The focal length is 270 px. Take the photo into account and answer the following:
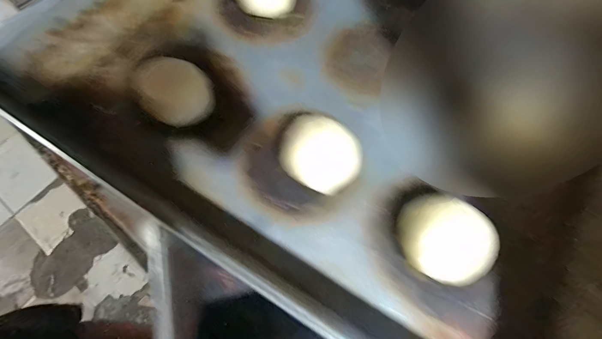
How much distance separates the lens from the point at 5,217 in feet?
4.690

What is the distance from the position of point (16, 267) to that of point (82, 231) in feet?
1.058

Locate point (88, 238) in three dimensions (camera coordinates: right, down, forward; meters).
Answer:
(-1.047, 0.339, 1.328)

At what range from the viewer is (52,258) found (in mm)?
1312

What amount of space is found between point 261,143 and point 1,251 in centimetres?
183.7

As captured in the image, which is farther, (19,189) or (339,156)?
(19,189)

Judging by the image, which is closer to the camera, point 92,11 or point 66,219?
point 92,11

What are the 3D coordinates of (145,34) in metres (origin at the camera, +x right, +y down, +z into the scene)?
(-0.149, -0.130, 0.260)

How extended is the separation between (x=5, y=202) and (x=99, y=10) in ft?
6.178

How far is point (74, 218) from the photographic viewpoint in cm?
134.8

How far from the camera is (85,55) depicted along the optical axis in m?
0.224

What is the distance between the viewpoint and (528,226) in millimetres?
200

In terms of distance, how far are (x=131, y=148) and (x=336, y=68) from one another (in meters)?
0.190

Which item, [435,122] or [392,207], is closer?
[392,207]

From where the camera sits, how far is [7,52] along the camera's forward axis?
0.573 feet

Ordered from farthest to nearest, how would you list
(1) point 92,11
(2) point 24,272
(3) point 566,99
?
(2) point 24,272
(3) point 566,99
(1) point 92,11

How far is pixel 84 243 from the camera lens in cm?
132.5

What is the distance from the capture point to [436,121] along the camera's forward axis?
0.746 ft

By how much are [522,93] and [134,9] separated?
1.125 ft

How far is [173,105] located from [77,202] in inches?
61.27

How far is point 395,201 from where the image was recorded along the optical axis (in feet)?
0.658

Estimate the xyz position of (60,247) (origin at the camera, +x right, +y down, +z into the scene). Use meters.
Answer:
(-1.182, 0.383, 1.325)

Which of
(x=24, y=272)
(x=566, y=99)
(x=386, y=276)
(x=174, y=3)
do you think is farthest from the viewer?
(x=24, y=272)
